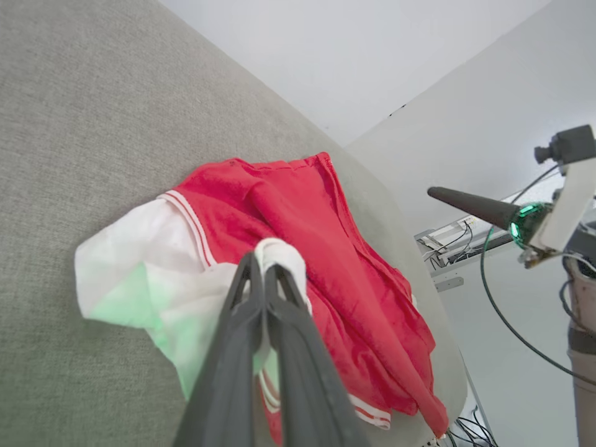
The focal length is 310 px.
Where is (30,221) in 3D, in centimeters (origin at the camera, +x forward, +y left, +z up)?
(12.9, 12.6, 0.1)

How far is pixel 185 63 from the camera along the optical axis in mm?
259

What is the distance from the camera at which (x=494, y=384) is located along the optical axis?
3.781ft

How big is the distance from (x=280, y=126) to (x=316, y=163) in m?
0.058

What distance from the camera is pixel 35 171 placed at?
0.137 m

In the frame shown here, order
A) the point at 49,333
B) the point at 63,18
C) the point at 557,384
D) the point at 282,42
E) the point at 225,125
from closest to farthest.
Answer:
the point at 49,333
the point at 63,18
the point at 225,125
the point at 282,42
the point at 557,384

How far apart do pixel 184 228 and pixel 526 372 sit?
1363mm

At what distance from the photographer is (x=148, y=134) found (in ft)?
0.640

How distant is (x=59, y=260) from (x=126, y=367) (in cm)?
6.2

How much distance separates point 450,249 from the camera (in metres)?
1.656

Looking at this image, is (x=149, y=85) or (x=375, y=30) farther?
(x=375, y=30)

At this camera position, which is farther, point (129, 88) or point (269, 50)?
point (269, 50)

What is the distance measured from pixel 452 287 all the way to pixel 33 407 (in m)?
1.483

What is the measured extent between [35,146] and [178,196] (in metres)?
0.078

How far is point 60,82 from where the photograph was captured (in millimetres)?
161

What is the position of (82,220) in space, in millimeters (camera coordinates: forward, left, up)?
(146, 112, 1)

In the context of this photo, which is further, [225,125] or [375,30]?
[375,30]

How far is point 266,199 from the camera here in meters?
0.230

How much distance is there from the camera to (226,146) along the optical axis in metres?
0.248

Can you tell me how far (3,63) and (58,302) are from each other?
0.441 ft

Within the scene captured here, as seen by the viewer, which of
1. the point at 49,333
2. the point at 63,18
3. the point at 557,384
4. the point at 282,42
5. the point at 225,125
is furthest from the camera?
the point at 557,384

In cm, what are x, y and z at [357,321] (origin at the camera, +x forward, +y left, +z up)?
(26.0, -4.8, -8.1)

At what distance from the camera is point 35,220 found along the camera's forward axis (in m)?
0.131
